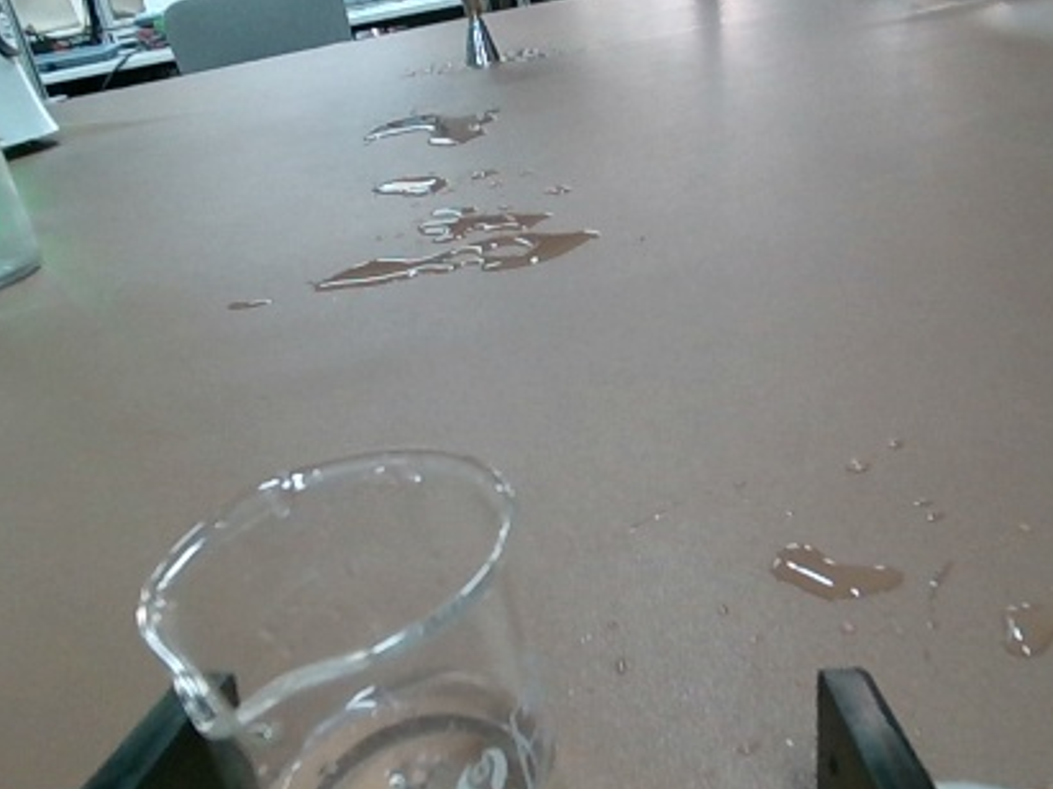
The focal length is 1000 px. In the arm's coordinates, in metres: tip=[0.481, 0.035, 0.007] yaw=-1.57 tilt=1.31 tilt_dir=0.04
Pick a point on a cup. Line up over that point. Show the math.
Cup: pixel (329, 623)
Where the gripper would land: (530, 682)
Offset right in the picture ≈ -0.027 m
Offset up in the picture ≈ -0.007 m (as if seen from straight overhead; perspective puts the point's pixel above the landing spot)
Picture right, in the arm's axes = (cos(yaw), sin(yaw)) = (cos(-1.57), sin(-1.57)) = (0.001, -1.000)
Picture up, in the arm's axes = (-sin(yaw), cos(yaw)) = (1.000, 0.001)
Move = offset right × picture right + offset up × picture up = -0.027 × (0.001, -1.000) + (-0.007) × (1.000, 0.001) = (-0.007, 0.027) m
New position = tip + move = (0.481, 0.035) + (-0.007, 0.027) = (0.474, 0.062) m
Length of the move = √((-0.007)² + 0.027²) = 0.028 m
Lined up to begin with (within 0.02 m)? 0.028 ≥ 0.02, so no
